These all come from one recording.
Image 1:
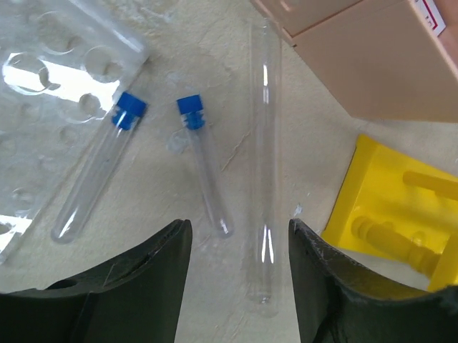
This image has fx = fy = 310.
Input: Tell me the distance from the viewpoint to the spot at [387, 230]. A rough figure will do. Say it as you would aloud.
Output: one hundred seventy-eight millimetres
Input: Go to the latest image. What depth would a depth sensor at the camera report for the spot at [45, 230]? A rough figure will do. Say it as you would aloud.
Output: one hundred sixty-seven millimetres
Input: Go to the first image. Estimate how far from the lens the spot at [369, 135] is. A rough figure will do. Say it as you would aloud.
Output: two hundred two millimetres
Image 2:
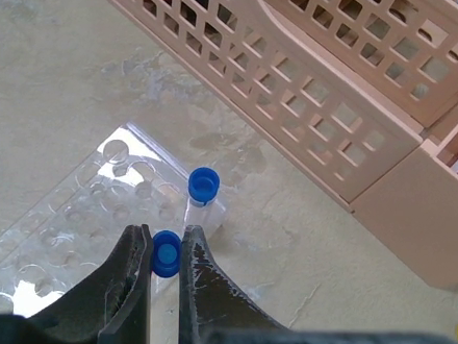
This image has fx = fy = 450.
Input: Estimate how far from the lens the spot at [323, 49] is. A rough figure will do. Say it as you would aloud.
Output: three hundred fourteen millimetres
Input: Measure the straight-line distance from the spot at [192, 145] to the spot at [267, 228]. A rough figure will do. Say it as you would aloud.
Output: sixty-nine millimetres
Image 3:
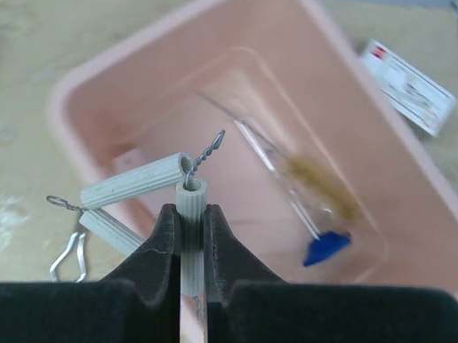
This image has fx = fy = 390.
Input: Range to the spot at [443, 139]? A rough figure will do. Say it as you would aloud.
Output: four hundred sixty-three millimetres
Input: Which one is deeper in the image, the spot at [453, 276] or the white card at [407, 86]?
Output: the white card at [407, 86]
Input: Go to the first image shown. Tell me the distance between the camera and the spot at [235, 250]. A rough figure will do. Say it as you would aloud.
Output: one hundred ninety-five millimetres
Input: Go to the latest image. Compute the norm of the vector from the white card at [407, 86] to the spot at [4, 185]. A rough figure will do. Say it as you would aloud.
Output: four hundred thirty-three millimetres
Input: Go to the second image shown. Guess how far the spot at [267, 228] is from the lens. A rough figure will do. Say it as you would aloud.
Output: two hundred sixty-eight millimetres
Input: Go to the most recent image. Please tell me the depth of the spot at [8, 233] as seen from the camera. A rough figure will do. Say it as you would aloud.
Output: three hundred sixty-seven millimetres
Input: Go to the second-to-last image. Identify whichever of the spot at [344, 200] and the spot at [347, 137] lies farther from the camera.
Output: the spot at [344, 200]
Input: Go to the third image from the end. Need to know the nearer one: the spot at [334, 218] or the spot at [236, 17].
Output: the spot at [236, 17]
